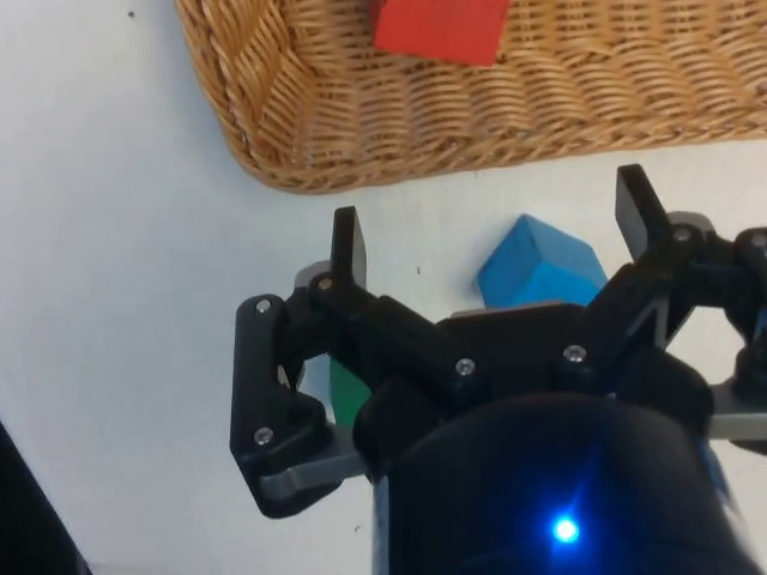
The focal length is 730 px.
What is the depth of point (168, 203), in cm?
40.0
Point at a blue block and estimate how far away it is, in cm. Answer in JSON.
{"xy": [539, 265], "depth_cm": 37.7}
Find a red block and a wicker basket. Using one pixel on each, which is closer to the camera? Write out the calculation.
Red block: pixel (439, 28), depth ~ 28.5 cm
Wicker basket: pixel (358, 121), depth ~ 34.3 cm
Comparison: 28.5 < 34.3
Closer to the camera: red block
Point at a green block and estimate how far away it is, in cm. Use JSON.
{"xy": [346, 391], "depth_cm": 43.0}
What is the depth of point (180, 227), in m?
0.409
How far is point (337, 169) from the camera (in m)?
0.328
